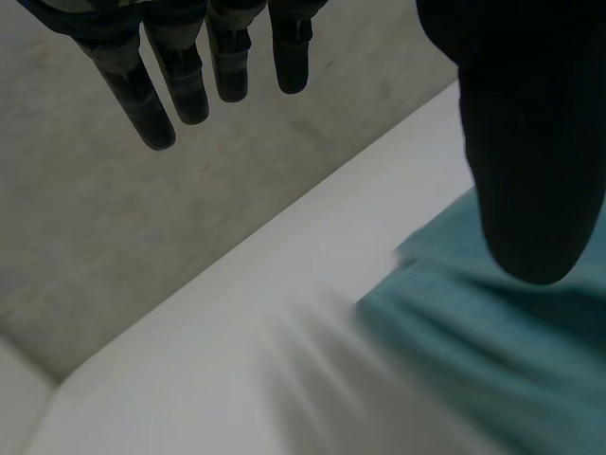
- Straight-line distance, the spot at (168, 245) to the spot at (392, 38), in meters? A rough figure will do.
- 0.57 m.
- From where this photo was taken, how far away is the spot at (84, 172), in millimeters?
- 576 mm.
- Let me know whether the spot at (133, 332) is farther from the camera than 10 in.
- Yes.
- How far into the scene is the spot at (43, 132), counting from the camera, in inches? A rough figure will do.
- 22 in.
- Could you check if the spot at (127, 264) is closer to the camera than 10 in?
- No.
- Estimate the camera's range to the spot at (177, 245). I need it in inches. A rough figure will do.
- 25 in.
